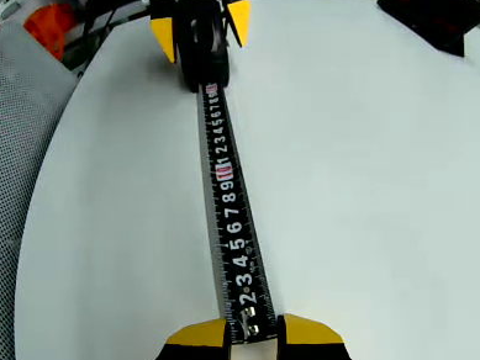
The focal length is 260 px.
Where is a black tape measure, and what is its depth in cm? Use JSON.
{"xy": [249, 316], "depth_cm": 11.5}
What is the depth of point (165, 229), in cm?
16.0
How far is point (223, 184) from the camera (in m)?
0.170
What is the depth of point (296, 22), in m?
0.340
